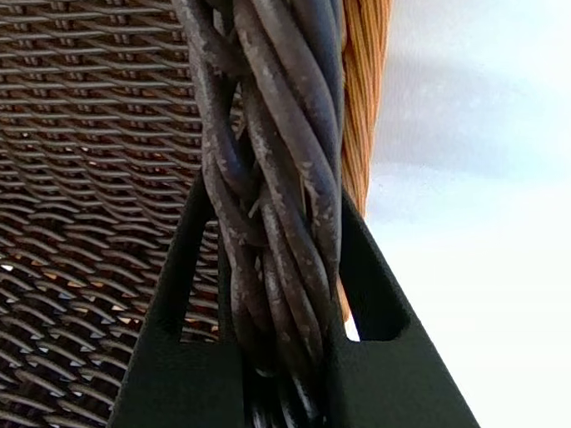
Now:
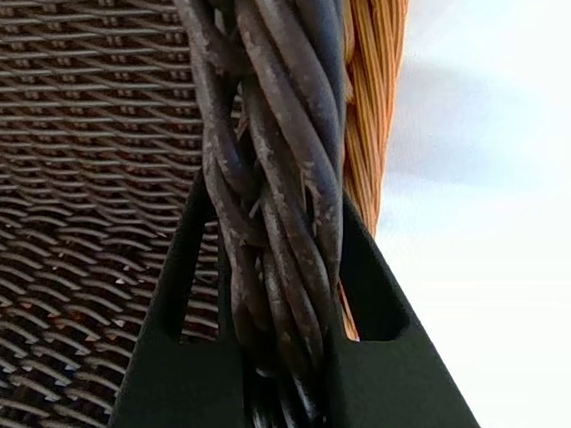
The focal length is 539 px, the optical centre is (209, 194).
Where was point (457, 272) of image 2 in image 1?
[474, 264]
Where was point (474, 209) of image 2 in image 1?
[491, 202]
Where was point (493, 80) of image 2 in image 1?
[508, 78]
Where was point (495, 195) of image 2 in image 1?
[511, 189]
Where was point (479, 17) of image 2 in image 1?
[495, 19]
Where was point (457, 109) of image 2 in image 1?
[474, 106]
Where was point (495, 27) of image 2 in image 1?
[510, 27]
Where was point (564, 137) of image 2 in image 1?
out of view
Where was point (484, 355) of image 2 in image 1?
[500, 348]
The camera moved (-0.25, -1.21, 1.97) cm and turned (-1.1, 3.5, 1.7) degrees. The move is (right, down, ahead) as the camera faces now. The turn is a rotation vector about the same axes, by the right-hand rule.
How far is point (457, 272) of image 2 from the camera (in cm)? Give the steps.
Match in image 1: (474, 264)
Lens distortion: small
Corrected for the turn = (474, 264) rotated by (1.1, -3.5, -1.7) degrees = (435, 245)
Parallax in y = 245 - 272 = -27 px
Pixels from centre = 245 - 194 = 51 px
Depth = (focal length * move down - pixels from centre * move ahead) / parallax = (539 * (-1.21) - 51 * 1.97) / (-27) = (-652.19 - 100.47) / (-27) = -752.66 / (-27) = 27.9 cm
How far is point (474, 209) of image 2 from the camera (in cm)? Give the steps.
Match in image 1: (491, 202)
Lens distortion: small
Corrected for the turn = (491, 202) rotated by (1.1, -3.5, -1.7) degrees = (450, 184)
Parallax in y = 184 - 209 = -25 px
Pixels from centre = 184 - 194 = -10 px
Depth = (focal length * move down - pixels from centre * move ahead) / parallax = (539 * (-1.21) - (-10) * 1.97) / (-25) = (-652.19 - (-19.7)) / (-25) = -632.49 / (-25) = 25.3 cm
